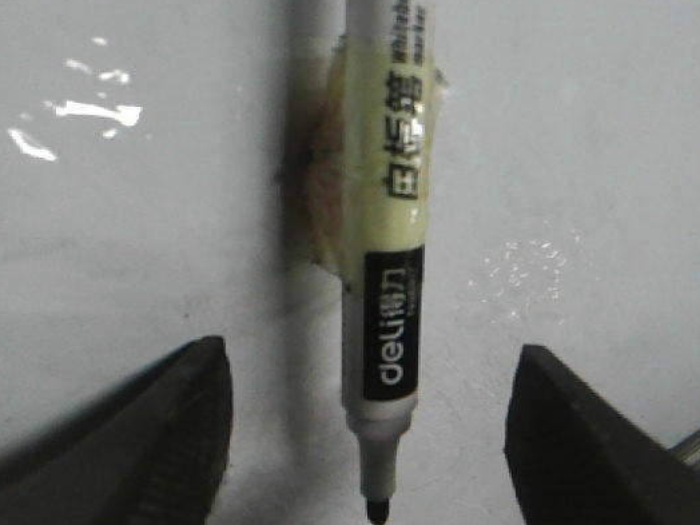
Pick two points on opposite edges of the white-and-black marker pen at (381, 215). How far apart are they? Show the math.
Real size ~ 1.5 cm
Edges: (343, 215), (426, 217)
Size in pixels = sqrt((426 - 343)**2 + (217 - 215)**2) = 83 px
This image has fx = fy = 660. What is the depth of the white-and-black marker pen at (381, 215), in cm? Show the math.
Distance = focal length * real size / size in pixels = 660 * 1.5 / 83 = 11.9 cm
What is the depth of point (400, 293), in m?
0.116
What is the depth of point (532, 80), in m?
0.158
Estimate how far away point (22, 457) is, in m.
0.107
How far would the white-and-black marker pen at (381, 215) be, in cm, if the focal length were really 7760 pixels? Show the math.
Distance = focal length * real size / size in pixels = 7760 * 1.5 / 83 = 140.2 cm
